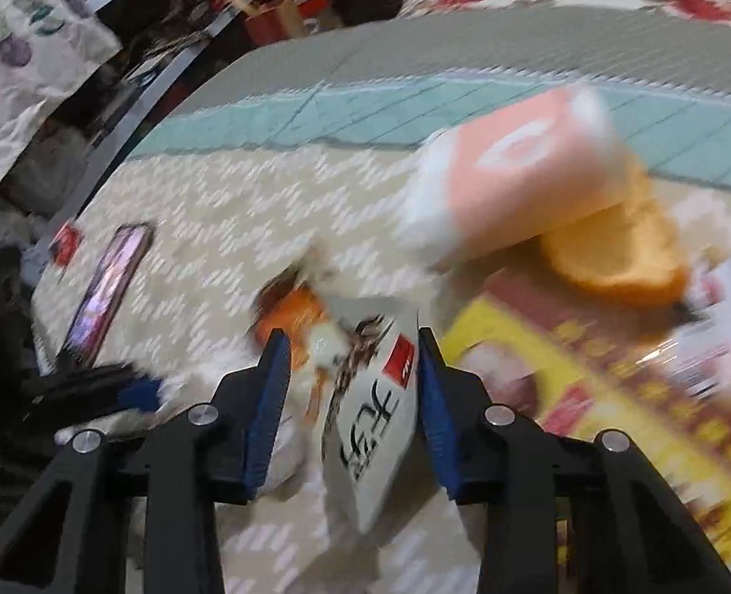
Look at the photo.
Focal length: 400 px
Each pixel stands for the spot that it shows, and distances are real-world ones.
> Please compute the straight-line distance between point (382, 409) and point (494, 457). A rough figure will do.
45mm
> Less than 300mm from the camera: is that where point (38, 379) is?
yep
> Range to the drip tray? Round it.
I can't tell, because I don't see any drip tray.
